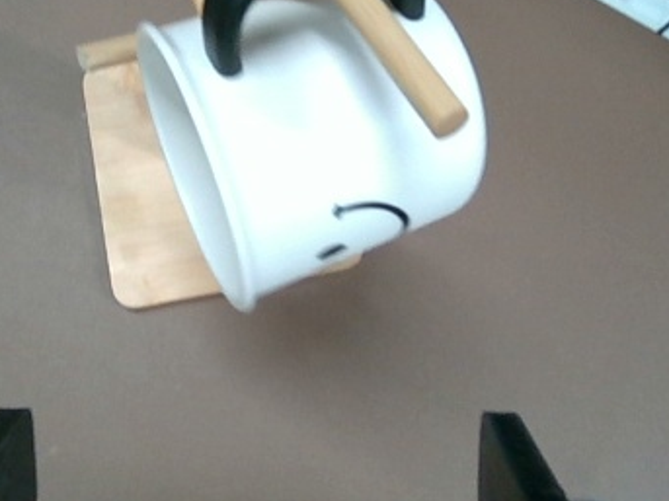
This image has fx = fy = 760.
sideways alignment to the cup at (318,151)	0.014 metres to the right
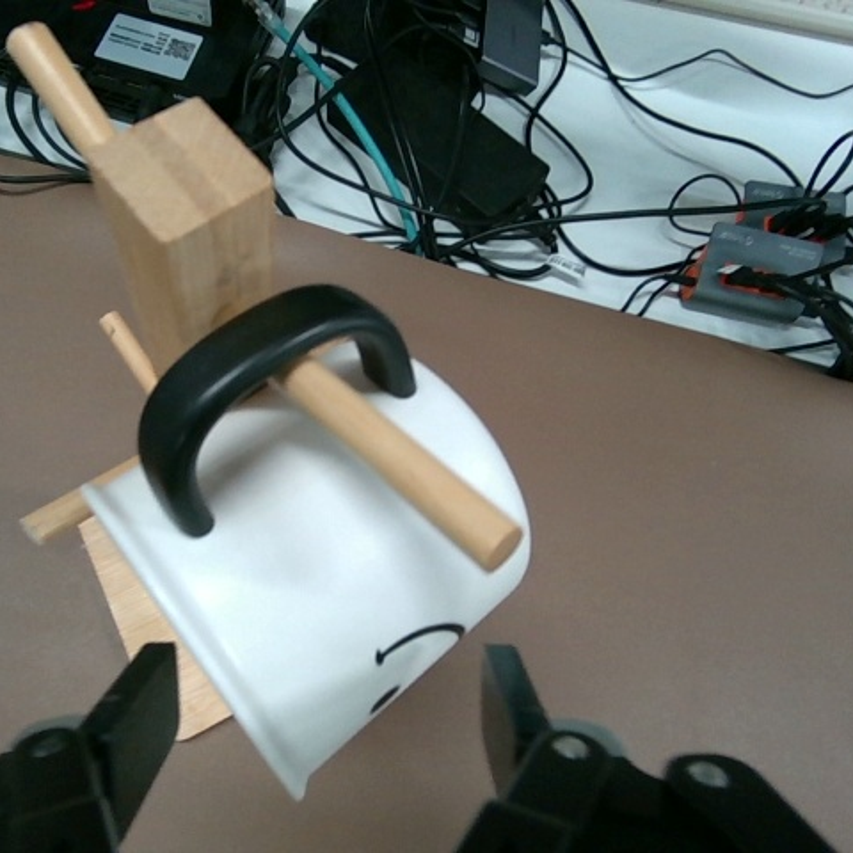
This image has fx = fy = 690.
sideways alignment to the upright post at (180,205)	0.024 metres to the left
